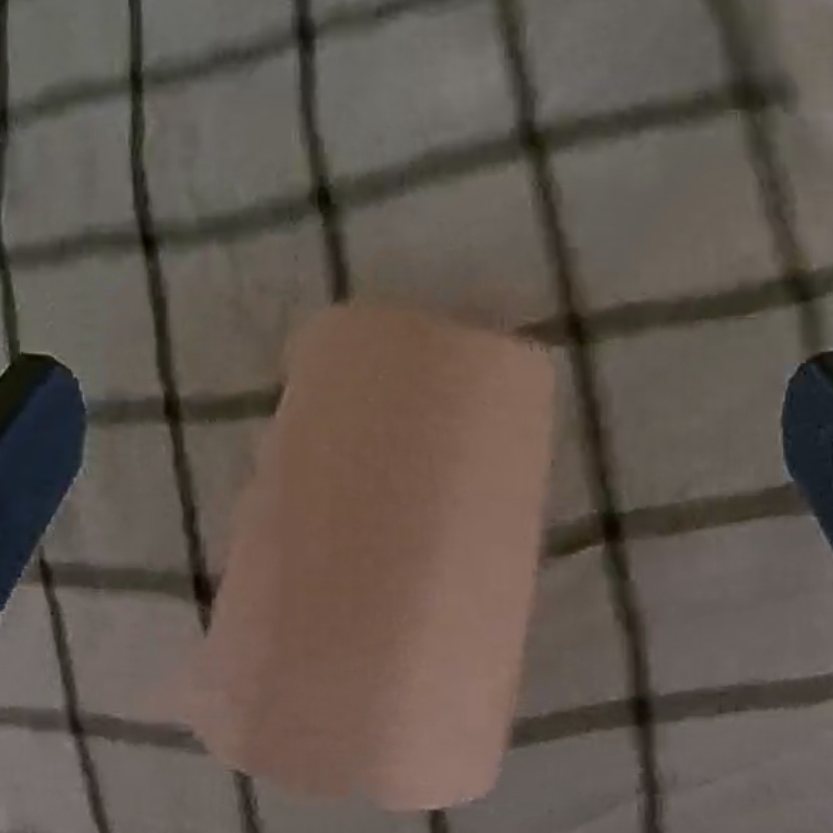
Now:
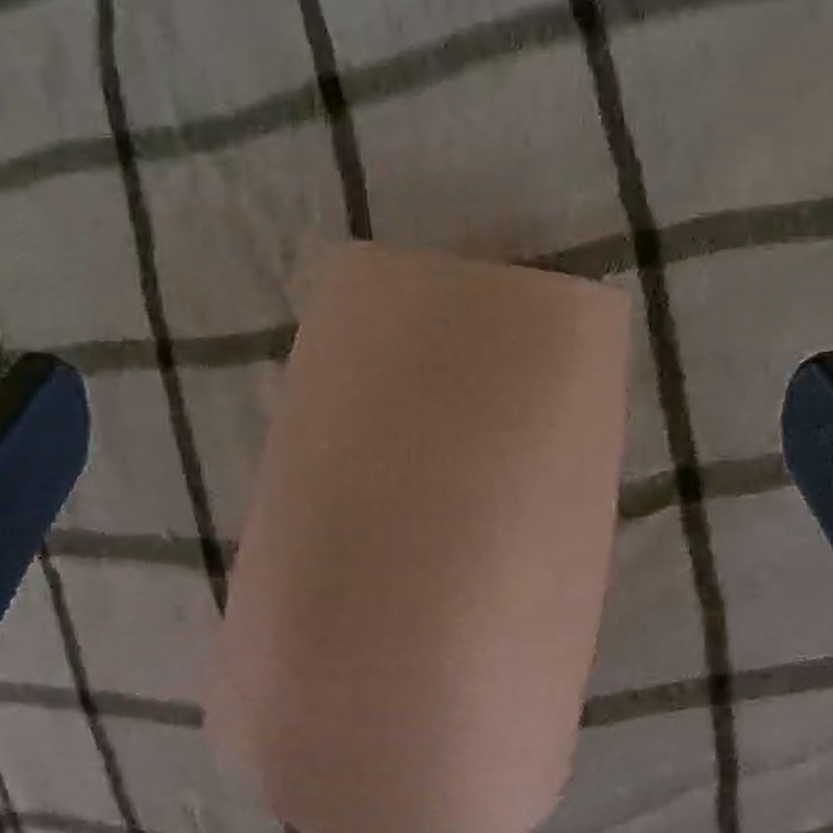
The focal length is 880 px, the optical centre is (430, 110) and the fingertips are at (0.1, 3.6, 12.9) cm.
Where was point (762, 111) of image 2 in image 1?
[676, 218]
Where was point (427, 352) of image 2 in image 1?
[389, 388]
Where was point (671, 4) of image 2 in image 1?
[603, 132]
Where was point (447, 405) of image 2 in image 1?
[403, 429]
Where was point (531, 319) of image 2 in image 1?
[483, 372]
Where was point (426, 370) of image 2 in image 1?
[388, 402]
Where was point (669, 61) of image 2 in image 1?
[601, 178]
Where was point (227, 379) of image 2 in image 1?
[223, 434]
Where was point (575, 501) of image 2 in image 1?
[517, 528]
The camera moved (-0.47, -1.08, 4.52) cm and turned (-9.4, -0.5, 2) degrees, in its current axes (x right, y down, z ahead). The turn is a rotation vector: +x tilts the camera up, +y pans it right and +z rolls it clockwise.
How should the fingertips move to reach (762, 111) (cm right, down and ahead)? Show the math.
Match in image 1: (676, 218)
Lens distortion: too large to triangulate
Depth ≈ 17.7 cm
Right of the camera ≈ 7.0 cm
Down from the camera ≈ 0.0 cm
Offset = (right, down, depth) - fingertips = (7.0, 0.0, 17.7) - (0.1, 3.6, 12.9) = (6.9, -3.6, 4.8) cm
Between the fingers? no
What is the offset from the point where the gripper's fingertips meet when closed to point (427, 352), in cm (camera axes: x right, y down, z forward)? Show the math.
Match in image 1: (389, 388)
Lens distortion: small
Without the rotation = (389, 388) rotated by (9.4, 0.5, -2) degrees = (405, 237)
Disparity in y = 237 - 352 = -115 px
Pixels from centre = 237 - 110 = 127 px
Depth = (focal length × move down - pixels from centre × move ahead) / disparity = (880 × (-1.08) - 127 × 4.52) / (-115) = (-950.4 - 574.04) / (-115) = -1524.44 / (-115) = 13.3 cm
Right of the camera = (x - centre x) × depth / focal length = (427 - 430) × 13.3 / 880 = 0.0 cm
Down from the camera = (y - centre y) × depth / focal length = (352 - 110) × 13.3 / 880 = 3.7 cm
Offset = (right, down, depth) - fingertips = (0.0, 3.7, 13.3) - (0.1, 3.6, 12.9) = (-0.1, 0.1, 0.4) cm
Between the fingers? yes
